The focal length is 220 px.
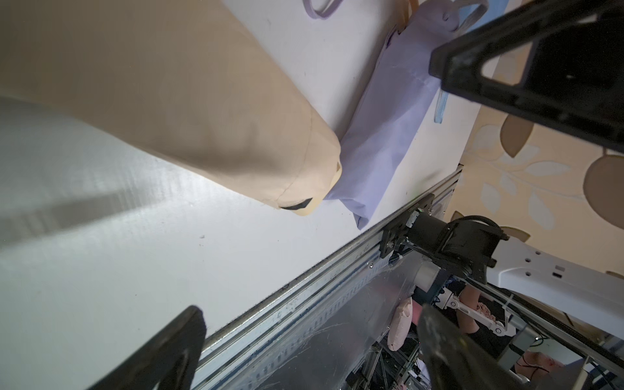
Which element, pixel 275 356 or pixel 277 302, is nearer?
pixel 277 302

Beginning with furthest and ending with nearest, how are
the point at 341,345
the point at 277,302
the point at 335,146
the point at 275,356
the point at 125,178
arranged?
1. the point at 341,345
2. the point at 275,356
3. the point at 277,302
4. the point at 335,146
5. the point at 125,178

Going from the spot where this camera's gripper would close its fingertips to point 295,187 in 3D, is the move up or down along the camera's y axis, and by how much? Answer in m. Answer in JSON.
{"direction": "up", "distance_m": 0.054}

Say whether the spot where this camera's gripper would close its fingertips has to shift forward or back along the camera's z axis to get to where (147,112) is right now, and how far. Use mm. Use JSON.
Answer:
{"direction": "back", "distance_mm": 23}

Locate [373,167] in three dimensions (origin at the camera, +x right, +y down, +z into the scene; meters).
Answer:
(0.051, -0.021, 0.179)

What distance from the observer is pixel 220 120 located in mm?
85

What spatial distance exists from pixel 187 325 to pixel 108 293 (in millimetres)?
82

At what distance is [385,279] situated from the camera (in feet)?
1.621

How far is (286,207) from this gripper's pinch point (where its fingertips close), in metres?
0.070

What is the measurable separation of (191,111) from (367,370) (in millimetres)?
897

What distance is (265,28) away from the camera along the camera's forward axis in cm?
12.7

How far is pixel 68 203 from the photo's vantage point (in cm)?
10.0

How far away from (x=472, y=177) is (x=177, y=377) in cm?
74.4

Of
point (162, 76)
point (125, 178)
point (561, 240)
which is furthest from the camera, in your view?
point (561, 240)

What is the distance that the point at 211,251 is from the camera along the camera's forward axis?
0.161 metres

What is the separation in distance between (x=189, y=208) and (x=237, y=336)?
5.82 inches

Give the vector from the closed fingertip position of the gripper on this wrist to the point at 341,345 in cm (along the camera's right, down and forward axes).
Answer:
(6.4, 25.2, 37.0)

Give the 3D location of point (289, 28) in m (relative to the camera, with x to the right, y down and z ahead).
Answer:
(-0.014, -0.098, 0.137)

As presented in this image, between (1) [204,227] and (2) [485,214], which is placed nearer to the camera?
(1) [204,227]

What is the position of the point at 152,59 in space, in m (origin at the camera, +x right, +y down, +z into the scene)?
(-0.049, -0.039, 0.067)

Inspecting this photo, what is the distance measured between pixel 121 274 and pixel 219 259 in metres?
0.058

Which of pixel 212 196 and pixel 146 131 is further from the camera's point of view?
pixel 212 196

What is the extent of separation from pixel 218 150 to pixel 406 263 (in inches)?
23.39

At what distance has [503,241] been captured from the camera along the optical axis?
13.13 inches

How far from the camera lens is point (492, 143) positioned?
562mm

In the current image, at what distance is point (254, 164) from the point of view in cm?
10.6

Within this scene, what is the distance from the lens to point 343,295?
35.9cm
